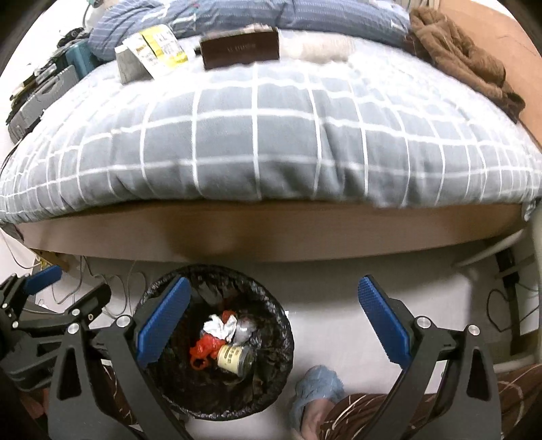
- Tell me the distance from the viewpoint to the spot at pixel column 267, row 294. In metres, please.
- I'd say 0.318 metres.
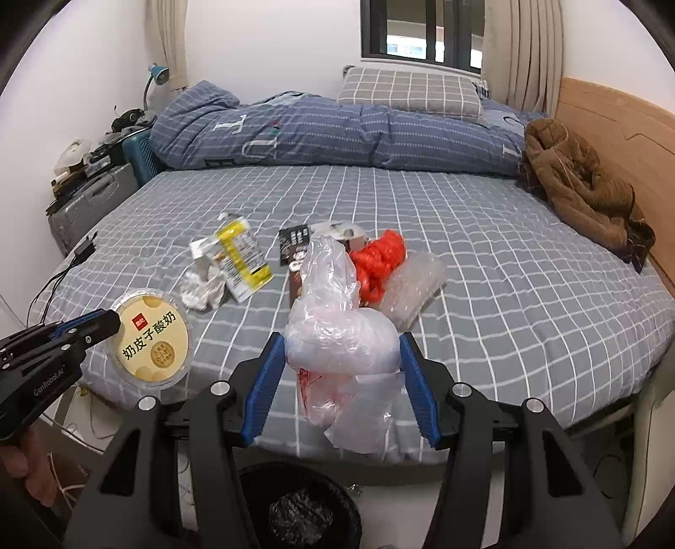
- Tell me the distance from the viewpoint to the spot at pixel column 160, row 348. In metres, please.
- I'd say 0.170 metres.
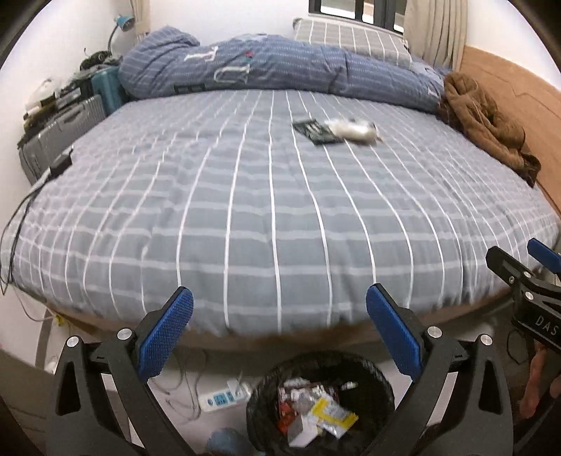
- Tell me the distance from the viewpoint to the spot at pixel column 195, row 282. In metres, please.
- I'd say 0.187 metres.
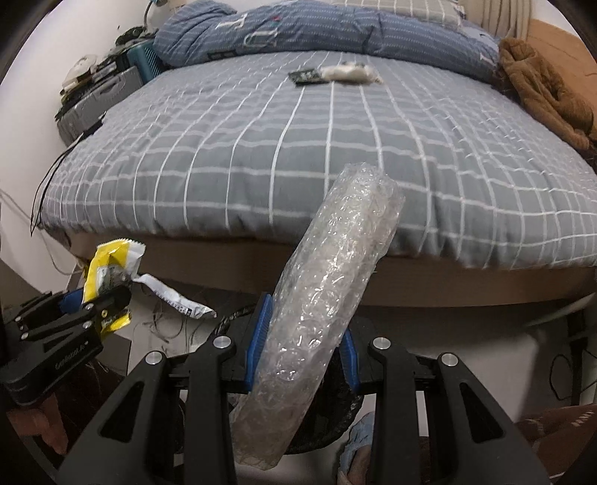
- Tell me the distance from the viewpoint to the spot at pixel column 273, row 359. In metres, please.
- I'd say 0.083 metres.
